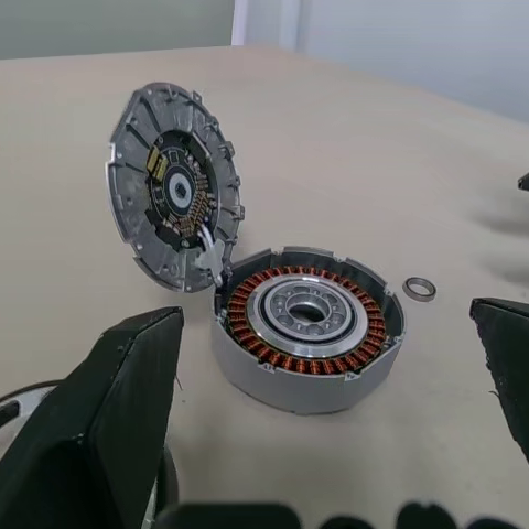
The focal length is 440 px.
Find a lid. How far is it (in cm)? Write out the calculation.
Position in the image: (172, 176)
Edges: (158, 83), (190, 291)
Size in the image = √((190 - 158)² + (291 - 83)²) = 210 px
Actual size ≈ 8.5 cm
Distance = focal length × actual size / size in the image = 440 × 8.5 / 210 = 17.8 cm
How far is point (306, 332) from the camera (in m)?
0.185
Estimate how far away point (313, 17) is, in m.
0.963
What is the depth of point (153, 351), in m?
0.084
